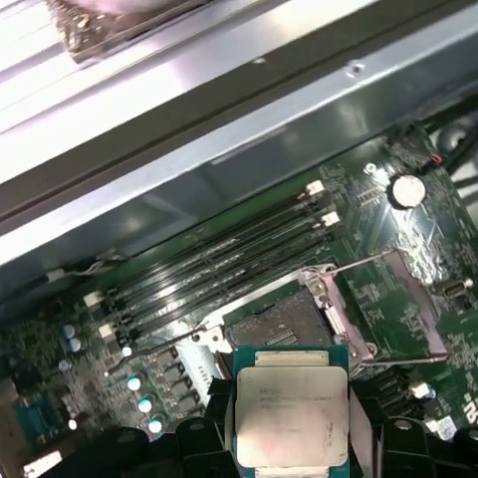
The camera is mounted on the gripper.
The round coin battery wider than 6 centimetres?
No

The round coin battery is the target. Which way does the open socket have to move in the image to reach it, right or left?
Right

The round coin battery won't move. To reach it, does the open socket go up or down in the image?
Up

